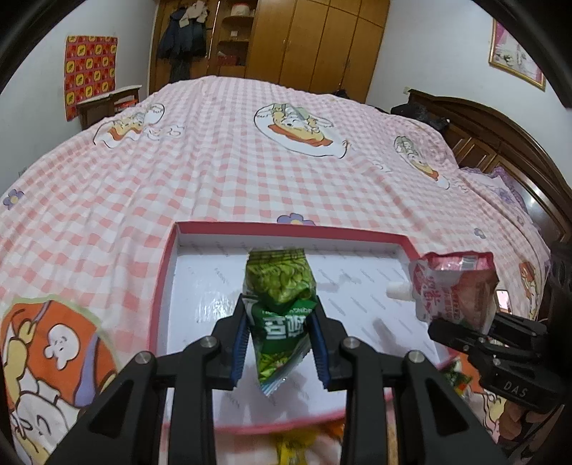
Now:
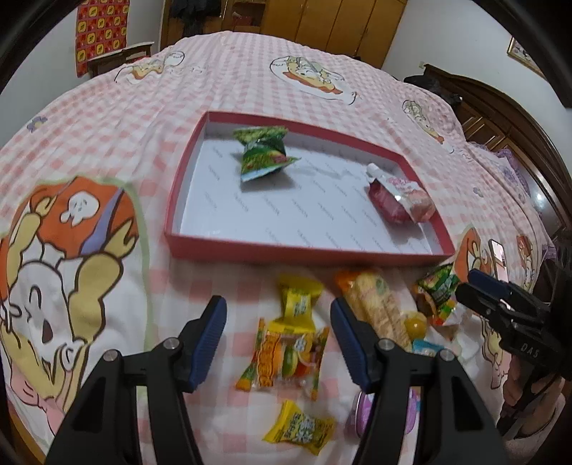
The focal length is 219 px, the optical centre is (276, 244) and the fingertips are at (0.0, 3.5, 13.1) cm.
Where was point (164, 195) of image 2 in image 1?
[141, 346]
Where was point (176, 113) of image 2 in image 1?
[147, 211]
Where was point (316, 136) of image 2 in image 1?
[308, 236]
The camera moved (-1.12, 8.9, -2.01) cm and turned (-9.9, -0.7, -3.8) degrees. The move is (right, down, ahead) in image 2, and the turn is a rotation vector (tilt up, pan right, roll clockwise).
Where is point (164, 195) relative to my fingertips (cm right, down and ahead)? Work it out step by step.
Match in image 1: (141, 346)
Lens distortion: too large to triangulate
Depth by eye ~ 16.3 cm
Right of the camera ~ -9.4 cm
Down from the camera ~ -4.1 cm
From the fingertips = (right, down, depth) - fingertips = (-9.4, -4.1, 16.3) - (0.0, 3.5, 13.1) = (-9.4, -7.6, 3.2) cm
Between the fingers? no
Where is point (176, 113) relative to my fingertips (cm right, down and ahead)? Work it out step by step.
Match in image 1: (147, 211)
Lens distortion: too large to triangulate
Depth by eye ~ 23.3 cm
Right of the camera ~ -13.4 cm
Down from the camera ~ -17.6 cm
From the fingertips = (right, down, depth) - fingertips = (-13.4, -17.6, 23.3) - (0.0, 3.5, 13.1) = (-13.4, -21.1, 10.2) cm
Between the fingers? no
